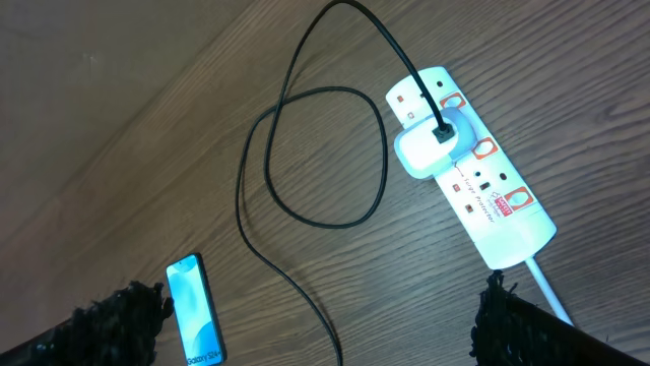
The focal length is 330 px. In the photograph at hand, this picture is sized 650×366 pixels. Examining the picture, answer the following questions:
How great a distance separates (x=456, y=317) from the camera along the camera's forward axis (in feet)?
1.075

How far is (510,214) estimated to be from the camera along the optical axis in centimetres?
29.0

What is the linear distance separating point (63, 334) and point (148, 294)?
0.086 ft

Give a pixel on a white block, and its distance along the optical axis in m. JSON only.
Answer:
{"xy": [421, 153], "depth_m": 0.299}

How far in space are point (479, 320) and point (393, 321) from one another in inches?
11.22

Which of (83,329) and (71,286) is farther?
(71,286)

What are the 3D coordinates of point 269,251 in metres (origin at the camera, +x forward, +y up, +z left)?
(0.438, -0.093, 0.070)

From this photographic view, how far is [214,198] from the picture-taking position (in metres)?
0.492

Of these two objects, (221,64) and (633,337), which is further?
(221,64)

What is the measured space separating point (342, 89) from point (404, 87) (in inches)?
3.39

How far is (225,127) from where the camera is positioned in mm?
492

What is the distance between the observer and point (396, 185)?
366 mm

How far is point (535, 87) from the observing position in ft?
1.019

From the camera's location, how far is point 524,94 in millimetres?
314

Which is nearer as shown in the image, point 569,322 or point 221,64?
point 569,322

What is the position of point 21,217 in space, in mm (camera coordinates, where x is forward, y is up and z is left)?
(748, -81, 689)

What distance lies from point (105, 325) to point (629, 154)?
14.66 inches

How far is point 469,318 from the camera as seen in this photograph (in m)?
0.322
